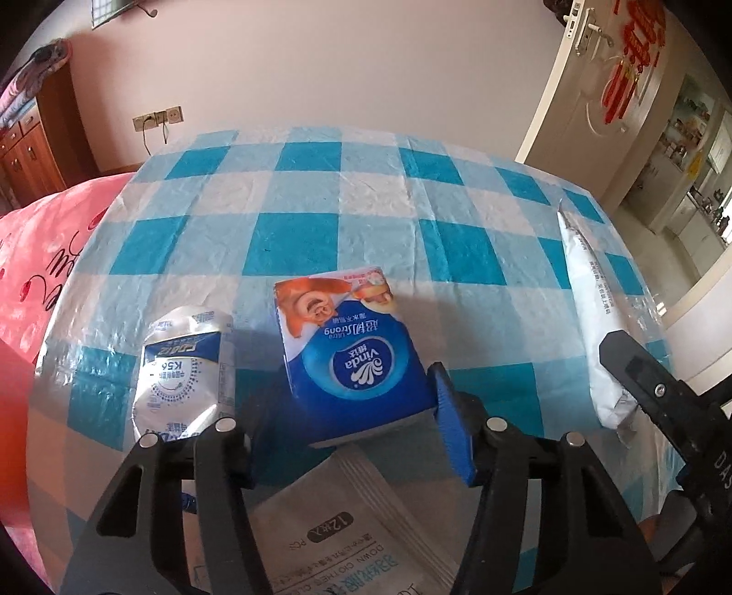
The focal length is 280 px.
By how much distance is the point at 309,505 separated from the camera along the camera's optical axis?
9.5 cm

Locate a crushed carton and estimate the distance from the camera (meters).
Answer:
(182, 371), 0.098 meters

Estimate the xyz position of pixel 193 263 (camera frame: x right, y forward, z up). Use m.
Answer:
(-0.106, 0.154, 0.022)

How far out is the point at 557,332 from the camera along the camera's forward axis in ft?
0.512

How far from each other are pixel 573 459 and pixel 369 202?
0.642 ft

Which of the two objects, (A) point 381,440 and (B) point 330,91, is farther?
(B) point 330,91

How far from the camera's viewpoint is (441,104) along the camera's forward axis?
0.994 m

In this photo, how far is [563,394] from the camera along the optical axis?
13.2cm

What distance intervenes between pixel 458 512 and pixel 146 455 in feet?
0.421

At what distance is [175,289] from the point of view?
14.3cm

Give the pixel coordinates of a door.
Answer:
[590,77]

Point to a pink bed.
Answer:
(41, 256)

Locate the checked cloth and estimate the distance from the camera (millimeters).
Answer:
(320, 192), 200 millimeters

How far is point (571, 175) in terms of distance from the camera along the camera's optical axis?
88.0 centimetres

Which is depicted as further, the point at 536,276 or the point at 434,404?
the point at 536,276

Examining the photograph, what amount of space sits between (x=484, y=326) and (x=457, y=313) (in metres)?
0.018

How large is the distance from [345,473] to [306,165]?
0.743 ft

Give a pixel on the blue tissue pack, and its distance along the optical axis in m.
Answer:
[352,347], 0.109 m

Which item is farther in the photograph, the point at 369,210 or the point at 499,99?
the point at 499,99

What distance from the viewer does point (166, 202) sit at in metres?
0.183

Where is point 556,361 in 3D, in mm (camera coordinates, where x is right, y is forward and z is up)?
(124, 144, -40)

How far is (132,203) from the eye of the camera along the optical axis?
18.0 cm
